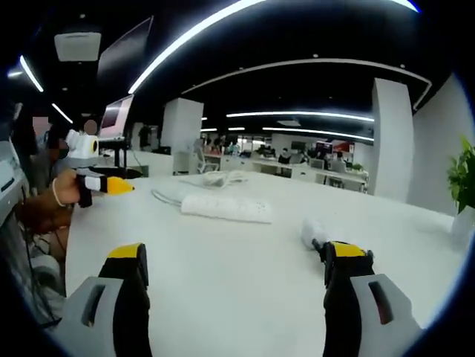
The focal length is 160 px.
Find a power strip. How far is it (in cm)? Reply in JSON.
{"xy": [226, 208], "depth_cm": 34.0}
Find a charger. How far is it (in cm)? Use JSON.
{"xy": [315, 233], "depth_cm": 22.1}
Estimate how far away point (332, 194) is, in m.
0.67
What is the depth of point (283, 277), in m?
0.16
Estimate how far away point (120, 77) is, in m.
2.61
